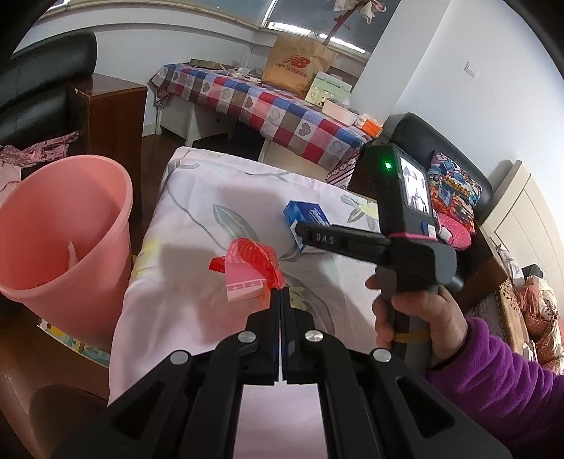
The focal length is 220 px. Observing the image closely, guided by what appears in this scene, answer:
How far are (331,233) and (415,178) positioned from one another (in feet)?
0.312

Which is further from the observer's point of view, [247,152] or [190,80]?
[247,152]

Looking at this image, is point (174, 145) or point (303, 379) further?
point (174, 145)

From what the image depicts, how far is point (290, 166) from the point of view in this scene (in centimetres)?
98.5

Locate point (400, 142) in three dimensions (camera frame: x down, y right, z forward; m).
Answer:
(-0.558, 0.689, 1.020)

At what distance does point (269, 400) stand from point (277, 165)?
1.004m

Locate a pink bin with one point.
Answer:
[59,240]

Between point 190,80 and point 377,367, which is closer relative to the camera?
point 377,367

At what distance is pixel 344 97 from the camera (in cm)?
91.1

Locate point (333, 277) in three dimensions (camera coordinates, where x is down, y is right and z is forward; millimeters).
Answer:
(49, 70, 275)

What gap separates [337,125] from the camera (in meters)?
0.764

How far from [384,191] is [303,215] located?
0.143 meters

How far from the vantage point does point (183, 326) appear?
16.5cm

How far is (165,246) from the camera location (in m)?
0.208

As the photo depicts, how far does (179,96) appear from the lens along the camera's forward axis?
3.297 ft

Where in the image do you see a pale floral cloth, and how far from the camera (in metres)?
(197, 211), 0.260 metres

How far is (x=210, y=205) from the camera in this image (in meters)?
0.277

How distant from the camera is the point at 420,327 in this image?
0.147 meters

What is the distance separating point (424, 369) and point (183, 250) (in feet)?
0.879
